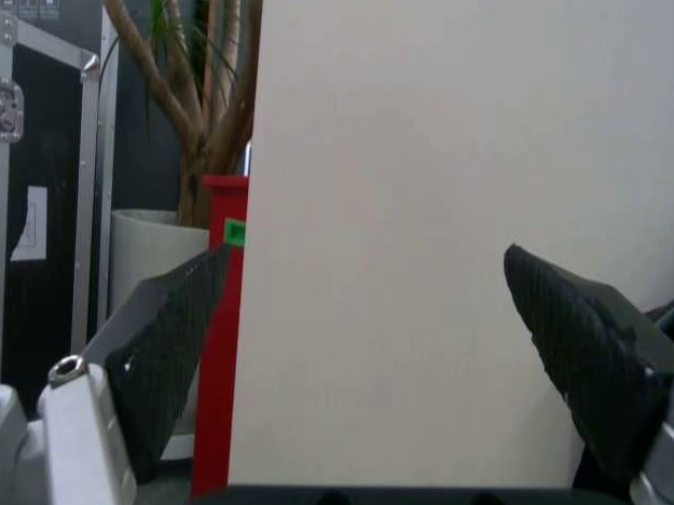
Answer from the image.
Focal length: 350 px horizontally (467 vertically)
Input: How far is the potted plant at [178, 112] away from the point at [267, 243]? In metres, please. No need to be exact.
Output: About 0.58 metres.
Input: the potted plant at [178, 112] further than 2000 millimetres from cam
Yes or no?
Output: No.
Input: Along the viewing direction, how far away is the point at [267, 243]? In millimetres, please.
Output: About 531 millimetres.
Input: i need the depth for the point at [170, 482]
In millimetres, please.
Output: About 876 millimetres.
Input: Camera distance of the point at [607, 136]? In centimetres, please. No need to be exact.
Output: About 40 centimetres.
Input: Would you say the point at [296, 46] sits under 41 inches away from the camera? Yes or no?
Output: Yes.
